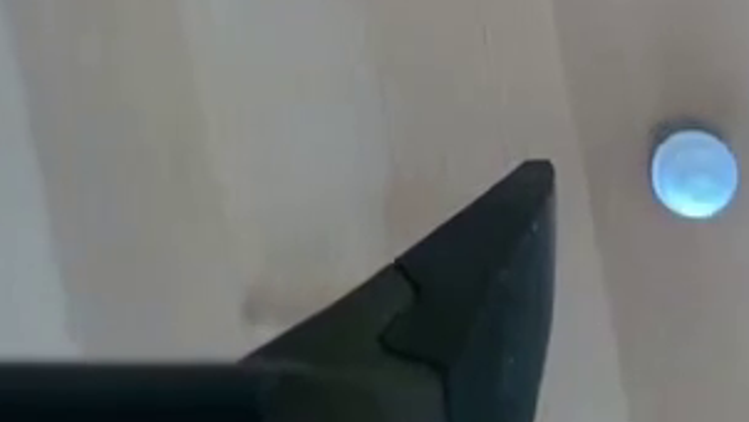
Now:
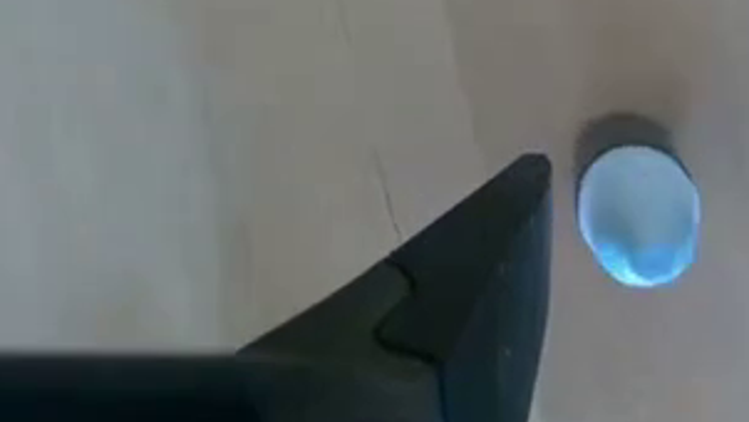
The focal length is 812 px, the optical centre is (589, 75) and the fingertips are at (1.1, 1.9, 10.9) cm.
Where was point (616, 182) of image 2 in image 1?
[678, 147]
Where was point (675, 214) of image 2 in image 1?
[720, 169]
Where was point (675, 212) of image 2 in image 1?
[720, 167]
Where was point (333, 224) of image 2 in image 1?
[466, 189]
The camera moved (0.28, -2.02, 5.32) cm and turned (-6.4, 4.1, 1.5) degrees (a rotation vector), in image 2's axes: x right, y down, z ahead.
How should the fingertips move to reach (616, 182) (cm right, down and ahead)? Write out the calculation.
Same point in image 1: (678, 147)
Lens distortion: small
Corrected for the turn = (678, 147) rotated by (6.4, -4.1, -1.5) degrees = (620, 54)
Parallax in y = 54 - 182 = -128 px
Pixels from centre = 54 - 75 = -21 px
Depth = (focal length * move down - pixels from centre * move ahead) / parallax = (812 * (-2.02) - (-21) * 5.32) / (-128) = (-1640.24 - (-111.72)) / (-128) = -1528.52 / (-128) = 11.9 cm
Right of the camera = (x - centre x) * depth / focal length = (616 - 589) * 11.9 / 812 = 0.4 cm
Down from the camera = (y - centre y) * depth / focal length = (182 - 75) * 11.9 / 812 = 1.6 cm
Offset = (right, down, depth) - fingertips = (0.4, 1.6, 11.9) - (1.1, 1.9, 10.9) = (-0.7, -0.3, 1.0) cm
Between the fingers? maybe
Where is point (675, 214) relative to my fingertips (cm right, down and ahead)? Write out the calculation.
Same point in image 1: (720, 169)
Lens distortion: small
Corrected for the turn = (720, 169) rotated by (6.4, -4.1, -1.5) degrees = (661, 75)
Parallax in y = 75 - 214 = -139 px
Pixels from centre = 75 - 75 = 0 px
Depth = (focal length * move down - pixels from centre * move ahead) / parallax = (812 * (-2.02) - 0 * 5.32) / (-139) = (-1640.24 - 0) / (-139) = -1640.24 / (-139) = 11.8 cm
Right of the camera = (x - centre x) * depth / focal length = (675 - 589) * 11.8 / 812 = 1.2 cm
Down from the camera = (y - centre y) * depth / focal length = (214 - 75) * 11.8 / 812 = 2.0 cm
Offset = (right, down, depth) - fingertips = (1.2, 2.0, 11.8) - (1.1, 1.9, 10.9) = (0.1, 0.1, 0.9) cm
Between the fingers? maybe
